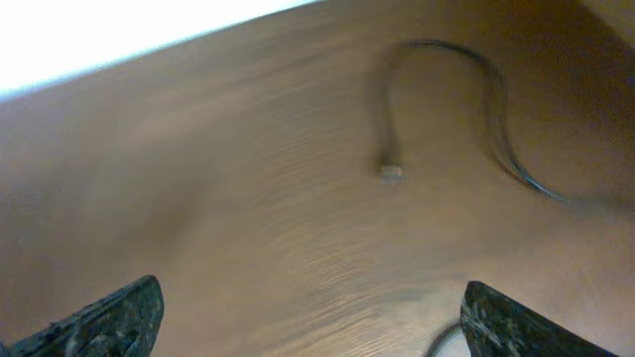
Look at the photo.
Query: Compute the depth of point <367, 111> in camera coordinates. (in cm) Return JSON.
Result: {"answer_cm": 40.1}
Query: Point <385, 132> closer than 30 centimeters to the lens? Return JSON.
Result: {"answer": false}
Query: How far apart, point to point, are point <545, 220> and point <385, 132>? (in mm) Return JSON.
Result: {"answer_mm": 194}
